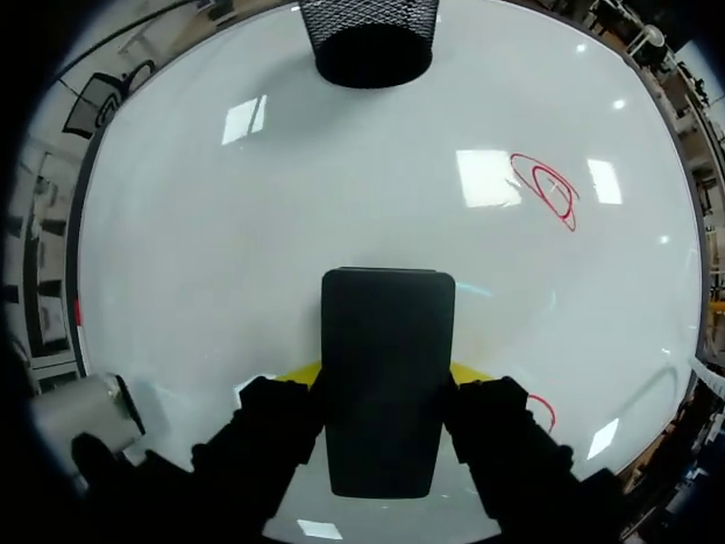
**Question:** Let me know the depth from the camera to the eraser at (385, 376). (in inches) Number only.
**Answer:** 3.3

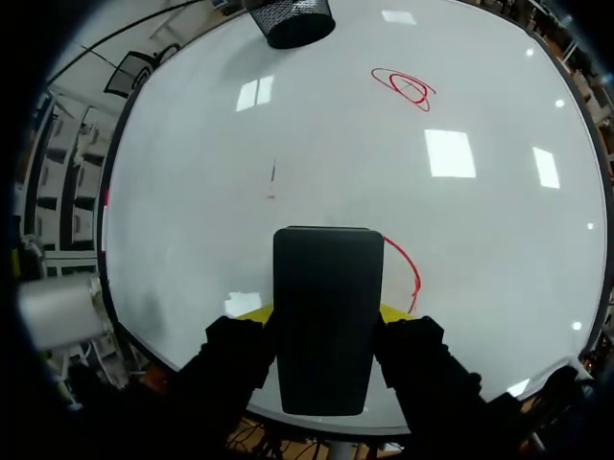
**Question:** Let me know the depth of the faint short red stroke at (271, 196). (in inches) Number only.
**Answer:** 5.6

